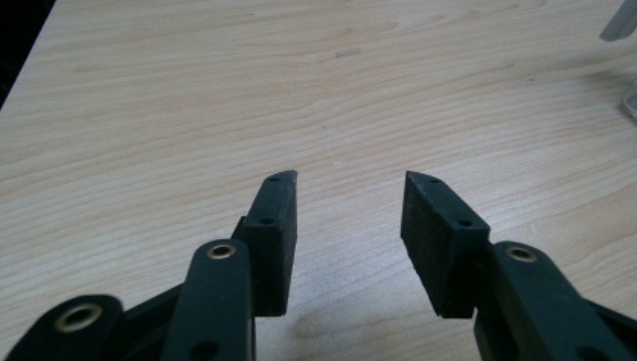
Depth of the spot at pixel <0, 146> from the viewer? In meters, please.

about 0.186 meters

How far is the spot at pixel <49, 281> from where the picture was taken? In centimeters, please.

about 13.2 centimeters

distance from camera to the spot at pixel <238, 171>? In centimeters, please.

about 17.2 centimeters

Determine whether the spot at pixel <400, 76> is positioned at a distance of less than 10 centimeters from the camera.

nope

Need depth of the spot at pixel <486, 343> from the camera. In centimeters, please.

about 6.5 centimeters

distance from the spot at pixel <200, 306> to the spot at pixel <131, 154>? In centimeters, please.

about 15.8 centimeters

